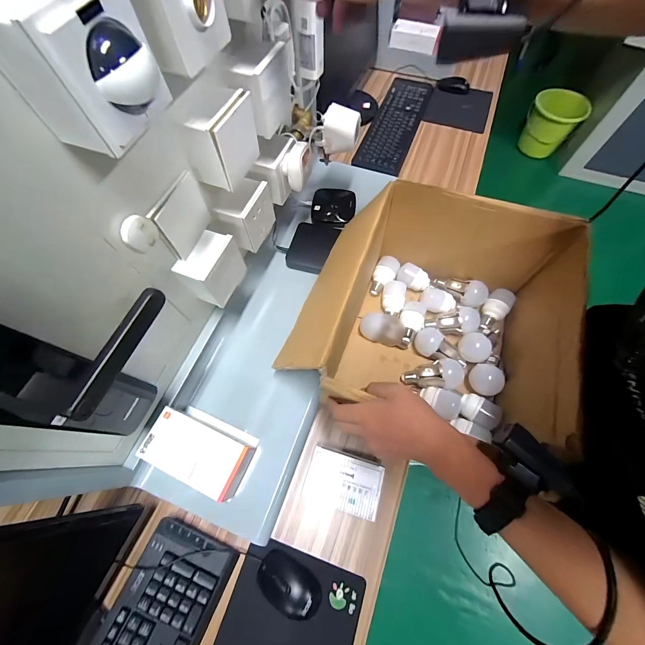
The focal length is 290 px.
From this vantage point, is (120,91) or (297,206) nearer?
(120,91)

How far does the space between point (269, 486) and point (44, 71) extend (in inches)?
22.95

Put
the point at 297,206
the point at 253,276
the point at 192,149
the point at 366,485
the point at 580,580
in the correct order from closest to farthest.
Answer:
the point at 580,580 → the point at 192,149 → the point at 366,485 → the point at 253,276 → the point at 297,206

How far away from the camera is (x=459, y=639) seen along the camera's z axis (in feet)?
3.802

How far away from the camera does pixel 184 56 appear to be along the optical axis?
279mm

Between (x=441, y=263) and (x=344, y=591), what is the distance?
0.633m

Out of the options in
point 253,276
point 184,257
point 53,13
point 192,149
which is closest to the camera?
point 53,13

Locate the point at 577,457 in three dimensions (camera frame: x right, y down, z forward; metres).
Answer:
(0.291, 0.154, 0.335)

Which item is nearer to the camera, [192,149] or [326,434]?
[192,149]

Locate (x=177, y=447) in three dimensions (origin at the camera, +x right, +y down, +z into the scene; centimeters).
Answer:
(-22.4, 19.4, 45.5)

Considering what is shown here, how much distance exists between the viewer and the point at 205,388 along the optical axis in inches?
22.36

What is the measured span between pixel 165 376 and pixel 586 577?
1.923 feet

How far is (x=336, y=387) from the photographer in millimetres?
373

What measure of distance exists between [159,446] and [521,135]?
2835mm

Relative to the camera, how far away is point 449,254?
613 mm

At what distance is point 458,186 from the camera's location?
1116 mm

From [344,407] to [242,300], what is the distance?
1.185 feet

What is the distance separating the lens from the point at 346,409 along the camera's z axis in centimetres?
36.9

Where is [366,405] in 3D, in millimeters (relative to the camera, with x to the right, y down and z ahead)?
(53, 100, 353)

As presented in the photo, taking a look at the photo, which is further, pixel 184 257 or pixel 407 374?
pixel 407 374

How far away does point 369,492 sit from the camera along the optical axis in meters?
0.481

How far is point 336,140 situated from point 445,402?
55.2 centimetres

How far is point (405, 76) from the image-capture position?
1.117m
